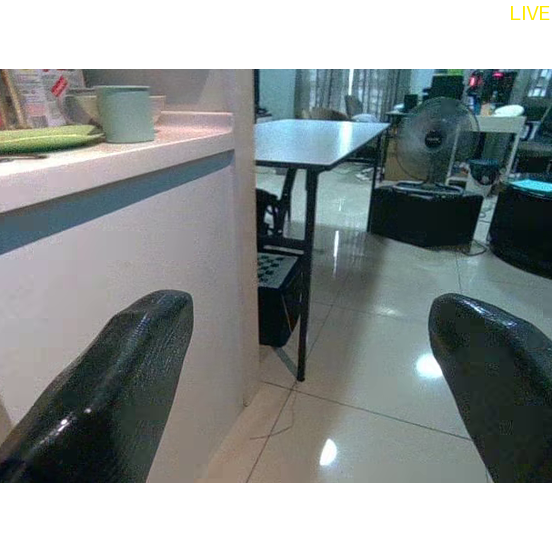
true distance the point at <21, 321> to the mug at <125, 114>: 33 centimeters.
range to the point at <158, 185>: 58 centimeters.
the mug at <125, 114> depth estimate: 56 centimeters.
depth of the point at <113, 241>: 52 centimeters.
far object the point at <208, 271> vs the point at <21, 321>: The point at <208, 271>.
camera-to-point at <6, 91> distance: 68 centimeters.
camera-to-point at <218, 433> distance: 95 centimeters.
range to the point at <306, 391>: 112 centimeters.
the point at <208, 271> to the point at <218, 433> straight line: 45 centimeters.
